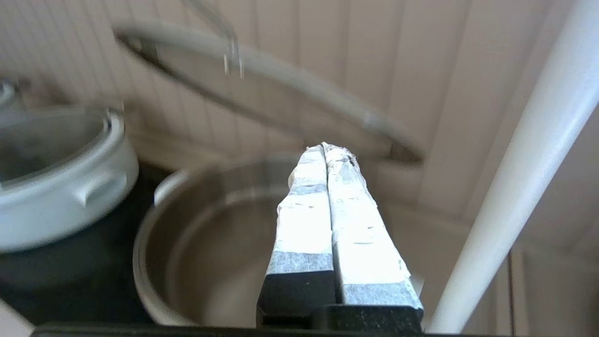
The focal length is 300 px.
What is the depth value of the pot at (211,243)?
48.6 cm
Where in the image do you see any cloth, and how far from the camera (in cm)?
Not found
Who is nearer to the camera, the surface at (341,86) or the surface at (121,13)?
The surface at (341,86)
